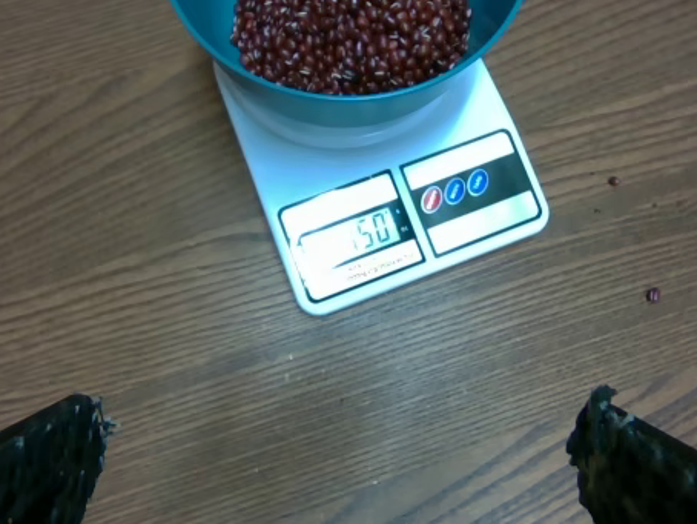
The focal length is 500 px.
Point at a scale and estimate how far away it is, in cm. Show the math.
Position in the image: (393, 198)
Endpoints: (259, 194), (504, 104)
Size in the image = sqrt((504 - 259)**2 + (194 - 104)**2) = 261 px
Physical size ~ 15.1 cm
Distance = focal length * physical size / size in the image = 500 * 15.1 / 261 = 28.9 cm
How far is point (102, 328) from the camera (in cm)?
28.2
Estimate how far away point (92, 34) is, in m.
0.325
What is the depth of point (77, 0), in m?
0.331
